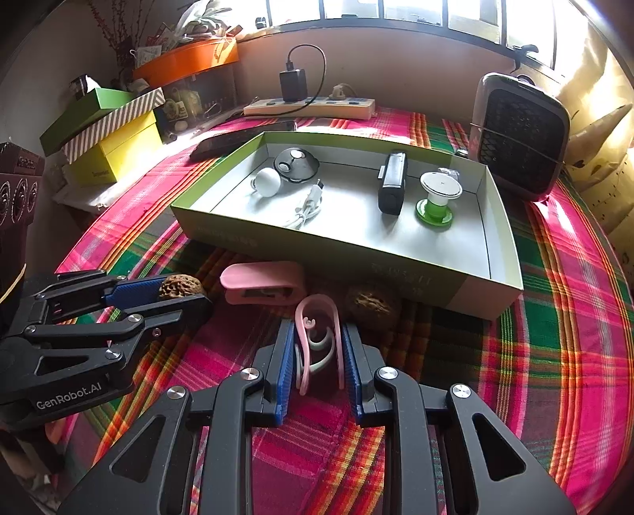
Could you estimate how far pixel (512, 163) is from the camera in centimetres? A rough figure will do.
18 cm.
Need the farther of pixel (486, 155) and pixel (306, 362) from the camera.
Pixel (486, 155).
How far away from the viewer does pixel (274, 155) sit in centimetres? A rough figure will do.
26 cm.
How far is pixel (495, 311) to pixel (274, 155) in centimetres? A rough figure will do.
26 cm.
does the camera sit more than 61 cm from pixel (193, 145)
Nope.
